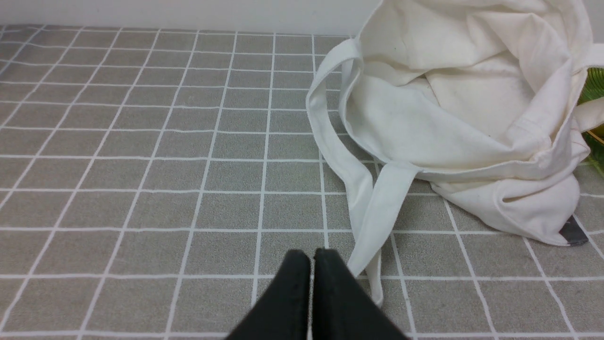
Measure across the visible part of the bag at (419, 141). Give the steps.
Real span ≈ 17.2 cm
Endpoints: (329, 165), (577, 100)
Apparent span = √((577 - 329)² + (165 - 100)²) = 256 px
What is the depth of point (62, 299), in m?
0.250
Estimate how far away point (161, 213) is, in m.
0.304
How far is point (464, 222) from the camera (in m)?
0.315
